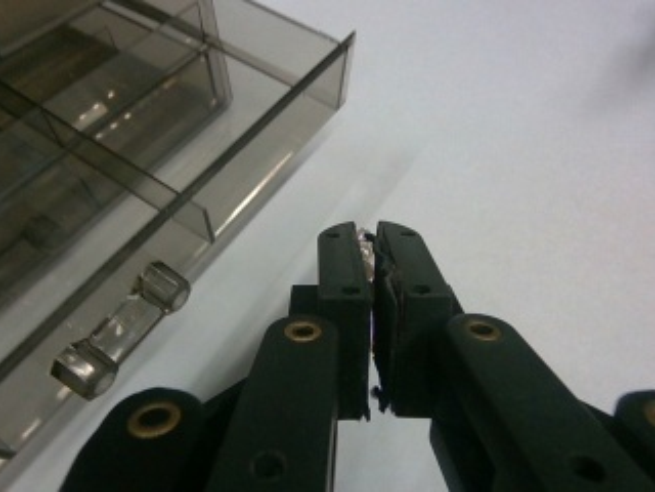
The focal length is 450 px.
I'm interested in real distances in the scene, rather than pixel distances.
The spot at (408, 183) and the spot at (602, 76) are 13.8 cm apart.
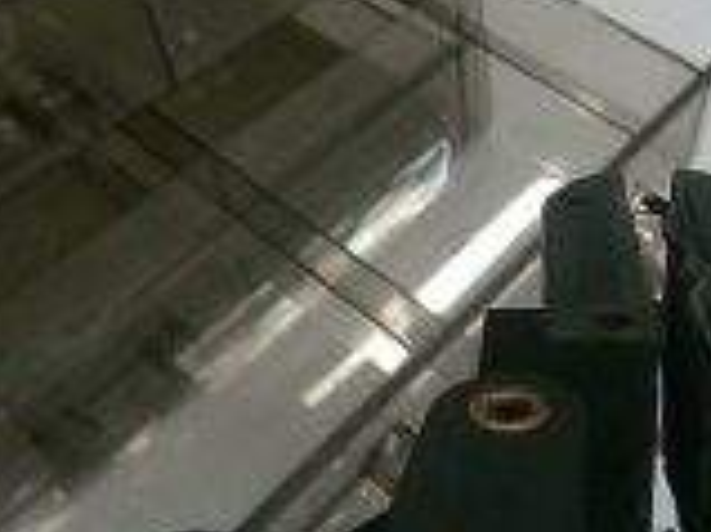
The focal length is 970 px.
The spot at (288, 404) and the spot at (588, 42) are 10.3 cm apart.
